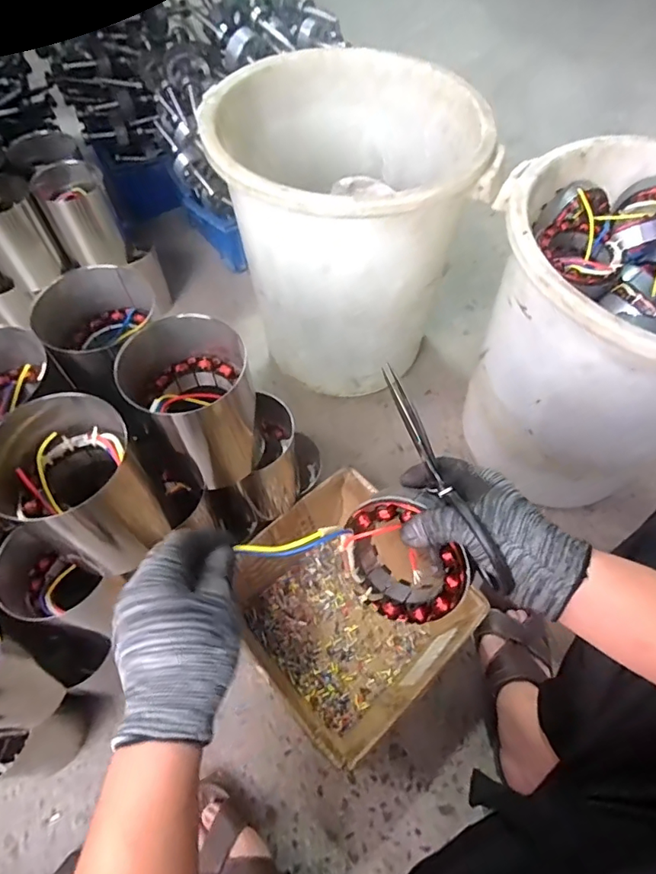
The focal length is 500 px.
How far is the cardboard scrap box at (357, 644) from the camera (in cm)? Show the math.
Edges: (260, 532), (423, 694)
Real size: about 34.7 cm
Size in the image = sqrt((423 - 260)^2 + (694 - 532)^2) = 230 px
Depth = focal length * real size / size in the image = 500 * 34.7 / 230 = 75.4 cm
